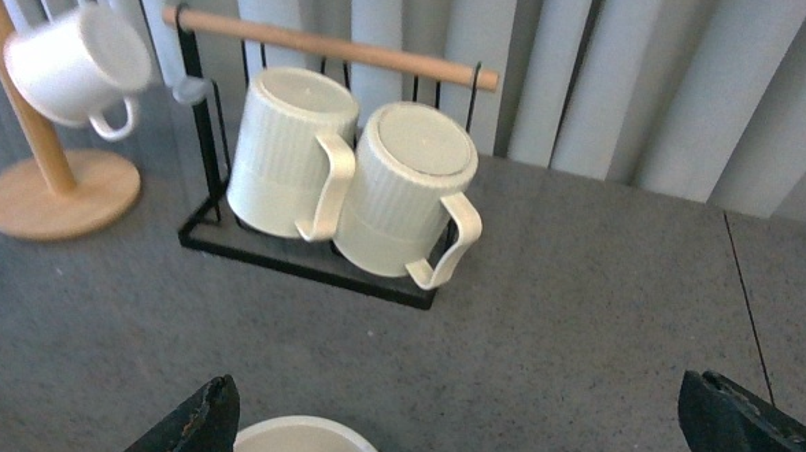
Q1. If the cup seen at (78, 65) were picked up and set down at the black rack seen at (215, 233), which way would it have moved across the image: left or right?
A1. Right.

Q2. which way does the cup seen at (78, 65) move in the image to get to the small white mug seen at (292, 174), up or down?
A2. Down.

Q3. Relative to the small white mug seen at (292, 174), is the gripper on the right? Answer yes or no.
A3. Yes.

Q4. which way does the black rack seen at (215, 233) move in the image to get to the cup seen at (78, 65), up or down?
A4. Up.

